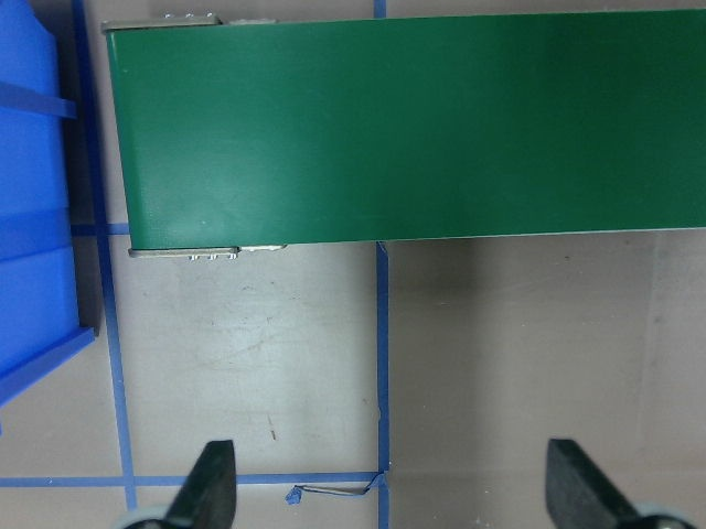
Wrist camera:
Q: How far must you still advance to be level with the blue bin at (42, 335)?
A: I'd say 227 millimetres.
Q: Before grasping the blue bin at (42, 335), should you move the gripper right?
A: no
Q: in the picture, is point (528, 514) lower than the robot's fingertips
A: Yes.
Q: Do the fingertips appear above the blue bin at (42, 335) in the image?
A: No.
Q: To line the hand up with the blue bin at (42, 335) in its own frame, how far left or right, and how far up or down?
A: Move 254 millimetres left and 21 millimetres down.
